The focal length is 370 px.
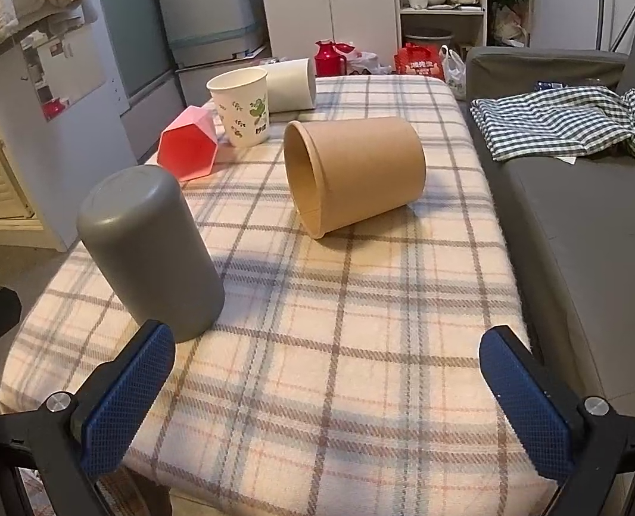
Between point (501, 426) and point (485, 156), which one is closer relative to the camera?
point (501, 426)

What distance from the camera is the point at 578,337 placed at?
15.93 inches

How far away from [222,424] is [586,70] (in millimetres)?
1217

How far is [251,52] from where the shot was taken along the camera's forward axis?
68.49 inches

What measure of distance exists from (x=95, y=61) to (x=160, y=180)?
1.514m

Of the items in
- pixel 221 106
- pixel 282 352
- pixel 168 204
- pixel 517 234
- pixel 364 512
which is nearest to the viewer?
pixel 364 512

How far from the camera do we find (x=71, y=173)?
1158 millimetres

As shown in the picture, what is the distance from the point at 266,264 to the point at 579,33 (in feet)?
5.493

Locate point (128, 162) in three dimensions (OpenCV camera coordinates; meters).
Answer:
(-0.877, -0.417, 1.500)

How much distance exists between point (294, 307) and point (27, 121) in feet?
4.175

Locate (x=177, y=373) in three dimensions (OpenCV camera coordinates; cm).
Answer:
(-8.8, 7.4, 21.4)

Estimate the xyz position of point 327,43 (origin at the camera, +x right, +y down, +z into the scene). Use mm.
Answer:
(42, -959, 1451)

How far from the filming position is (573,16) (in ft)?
3.443

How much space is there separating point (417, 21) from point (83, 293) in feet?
6.741

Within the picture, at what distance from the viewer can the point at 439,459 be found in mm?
158

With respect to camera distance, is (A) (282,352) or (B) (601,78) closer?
(A) (282,352)

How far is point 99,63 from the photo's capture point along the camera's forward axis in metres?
1.203

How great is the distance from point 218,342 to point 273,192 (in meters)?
0.163

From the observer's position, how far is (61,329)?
24.5 centimetres

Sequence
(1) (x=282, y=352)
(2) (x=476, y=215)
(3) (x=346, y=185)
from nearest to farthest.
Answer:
(1) (x=282, y=352) → (3) (x=346, y=185) → (2) (x=476, y=215)

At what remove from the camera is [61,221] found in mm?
1131

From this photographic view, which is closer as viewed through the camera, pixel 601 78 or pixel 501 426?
pixel 501 426

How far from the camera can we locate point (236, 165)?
0.386 meters
